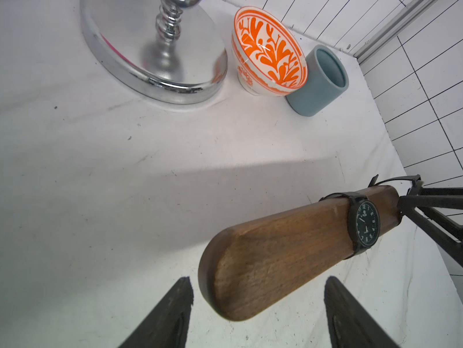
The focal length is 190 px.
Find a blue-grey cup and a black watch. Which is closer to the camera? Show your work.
Blue-grey cup: at (326, 83), depth ≈ 27.3 cm
Black watch: at (363, 222), depth ≈ 17.7 cm
Compare the depths: 17.7 < 27.3
Closer to the camera: black watch
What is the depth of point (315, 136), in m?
0.339
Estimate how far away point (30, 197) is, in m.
0.134
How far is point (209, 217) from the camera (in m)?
0.196
